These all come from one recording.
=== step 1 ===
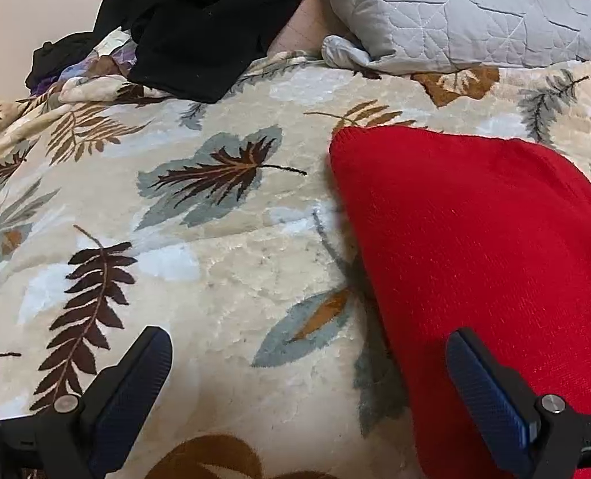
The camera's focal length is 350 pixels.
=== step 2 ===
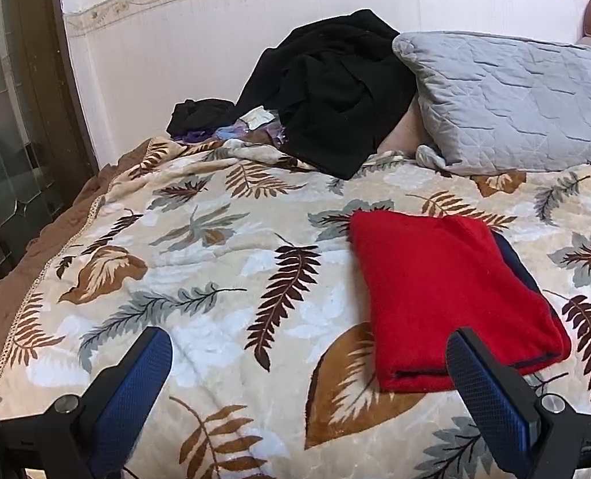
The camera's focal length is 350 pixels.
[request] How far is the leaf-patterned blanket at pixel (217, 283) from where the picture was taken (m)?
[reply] 0.45
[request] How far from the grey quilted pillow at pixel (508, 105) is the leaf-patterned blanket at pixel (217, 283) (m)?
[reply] 0.66
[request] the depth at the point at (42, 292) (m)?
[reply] 0.45
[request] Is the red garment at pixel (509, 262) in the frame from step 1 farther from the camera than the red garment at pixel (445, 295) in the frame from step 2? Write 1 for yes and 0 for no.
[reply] 0
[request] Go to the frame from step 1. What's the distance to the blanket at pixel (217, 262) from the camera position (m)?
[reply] 0.23
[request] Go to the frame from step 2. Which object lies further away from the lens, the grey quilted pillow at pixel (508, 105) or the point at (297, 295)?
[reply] grey quilted pillow at pixel (508, 105)
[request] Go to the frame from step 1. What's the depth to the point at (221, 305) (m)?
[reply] 0.21
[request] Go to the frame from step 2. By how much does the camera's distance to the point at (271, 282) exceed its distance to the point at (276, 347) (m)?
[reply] 0.09
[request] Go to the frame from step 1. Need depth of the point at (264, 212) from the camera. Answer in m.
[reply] 0.26
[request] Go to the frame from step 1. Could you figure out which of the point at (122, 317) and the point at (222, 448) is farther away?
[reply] point at (122, 317)
